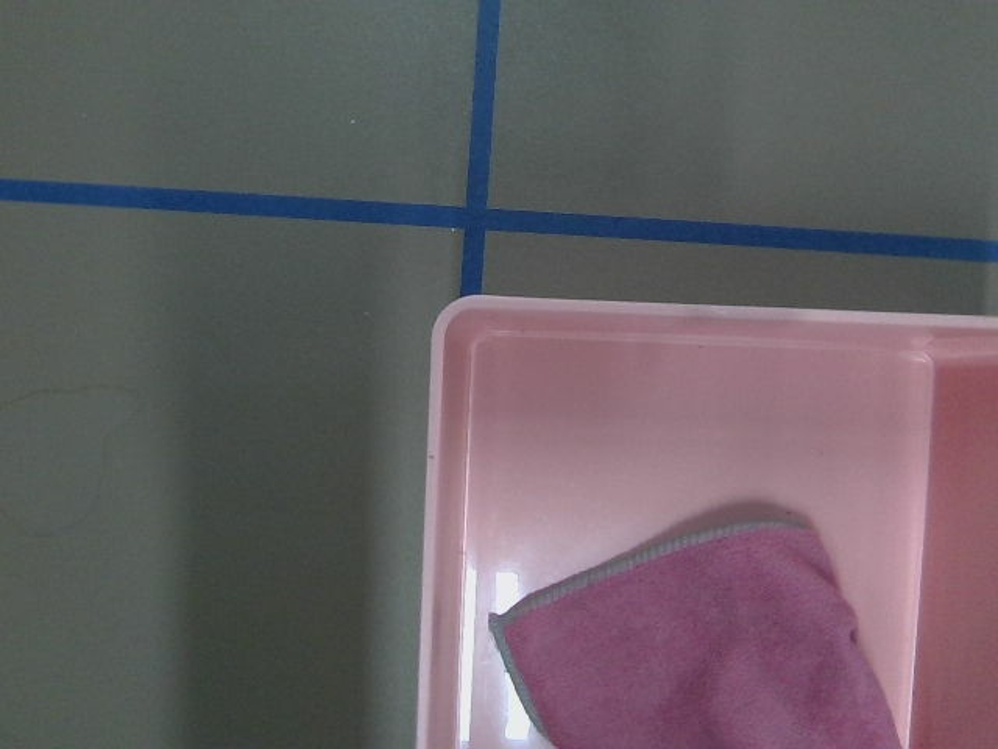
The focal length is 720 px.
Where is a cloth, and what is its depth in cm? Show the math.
Position in the image: (705, 640)
Edge pixels: (495, 635), (856, 635)
Apparent size = 856 − 495 = 361 px
Physical size ≈ 16.3 cm
Depth = focal length × physical size ÷ apparent size = 720 × 16.3 ÷ 361 = 32.5 cm
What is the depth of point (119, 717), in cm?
34.9
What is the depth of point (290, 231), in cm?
34.1
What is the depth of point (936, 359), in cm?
34.2
